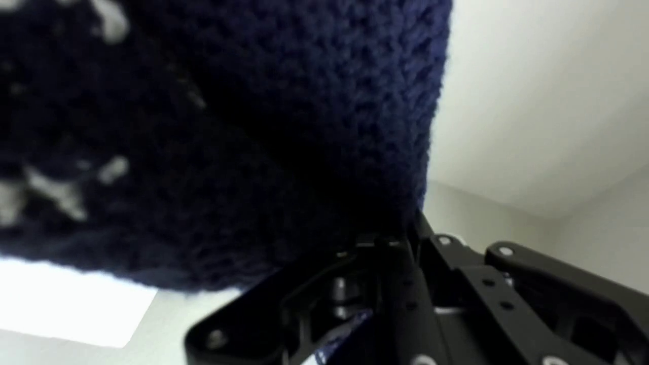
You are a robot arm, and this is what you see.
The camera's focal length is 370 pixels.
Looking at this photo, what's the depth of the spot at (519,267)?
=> 112mm.
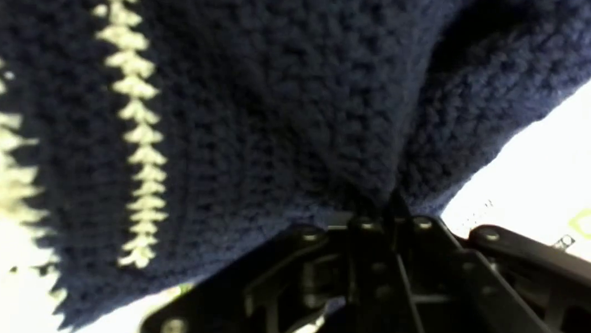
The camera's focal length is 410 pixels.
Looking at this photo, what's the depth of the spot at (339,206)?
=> 150mm.
